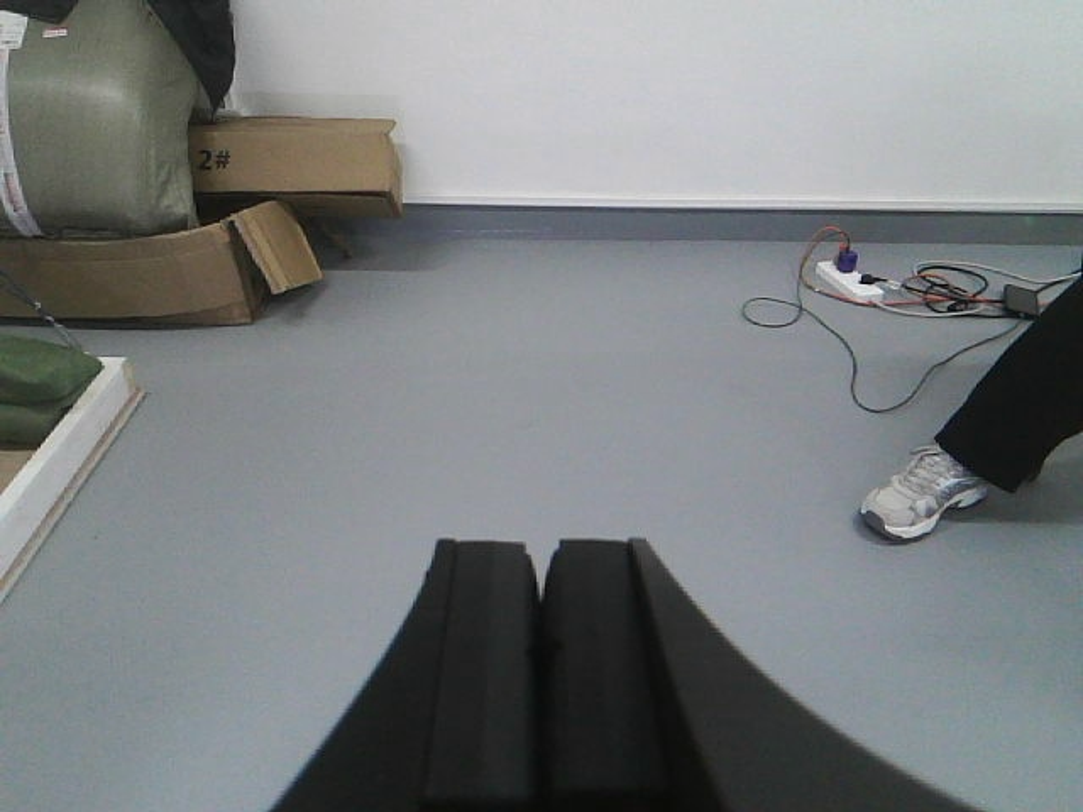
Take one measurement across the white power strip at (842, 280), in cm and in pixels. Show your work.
Actual size: about 19.3 cm
Opposite edges: (816, 270), (882, 296)
Size in pixels = sqrt((882 - 816)^2 + (296 - 270)^2) = 71 px
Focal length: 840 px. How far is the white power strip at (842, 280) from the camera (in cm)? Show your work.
Distance from the camera = focal length * actual size / size in pixels = 840 * 19.3 / 71 = 228.3 cm
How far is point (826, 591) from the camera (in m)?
1.36
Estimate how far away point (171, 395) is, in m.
1.80
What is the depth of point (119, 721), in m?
1.13
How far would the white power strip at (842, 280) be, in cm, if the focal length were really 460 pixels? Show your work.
Distance from the camera = focal length * actual size / size in pixels = 460 * 19.3 / 71 = 125.0 cm
